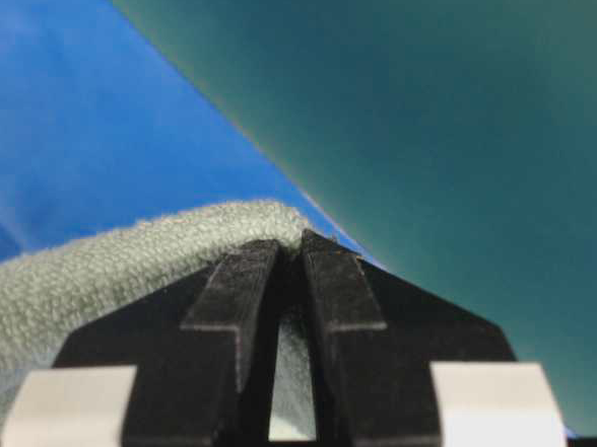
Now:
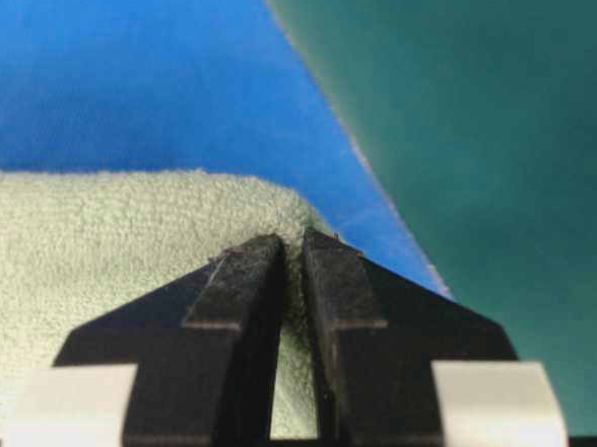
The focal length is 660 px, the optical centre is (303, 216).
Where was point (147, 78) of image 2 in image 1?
[133, 176]
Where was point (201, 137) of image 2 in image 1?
[172, 200]
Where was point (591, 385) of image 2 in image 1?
[456, 285]
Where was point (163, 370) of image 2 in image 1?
on the gripper
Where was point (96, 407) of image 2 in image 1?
on the gripper
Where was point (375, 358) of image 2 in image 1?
on the gripper
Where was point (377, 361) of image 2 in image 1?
on the gripper
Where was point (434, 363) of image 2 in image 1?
on the gripper
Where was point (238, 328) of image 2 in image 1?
on the gripper
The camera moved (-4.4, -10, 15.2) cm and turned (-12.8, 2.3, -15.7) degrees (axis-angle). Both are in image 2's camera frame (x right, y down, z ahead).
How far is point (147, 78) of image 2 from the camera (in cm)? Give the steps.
Same point in image 1: (133, 176)
Lens distortion: small
With the camera's turn undone = (133, 176) rotated by (12.8, -2.3, 15.7) degrees = (135, -28)
Disparity in y = -28 - 78 = -106 px
Pixels from centre = -28 - 216 = -244 px
Depth = (focal length · move down - pixels from centre · move ahead) / disparity = (660 · (-10) - (-244) · 15.2) / (-106) = (-6600 - (-3708.8)) / (-106) = -2891.2 / (-106) = 27.3 cm
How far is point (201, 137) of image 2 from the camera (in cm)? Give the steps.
Same point in image 1: (172, 200)
Lens distortion: small
With the camera's turn undone = (172, 200) rotated by (12.8, -2.3, 15.7) degrees = (169, 9)
Disparity in y = 9 - 137 = -128 px
Pixels from centre = 9 - 216 = -207 px
Depth = (focal length · move down - pixels from centre · move ahead) / disparity = (660 · (-10) - (-207) · 15.2) / (-128) = (-6600 - (-3146.4)) / (-128) = -3453.6 / (-128) = 27.0 cm
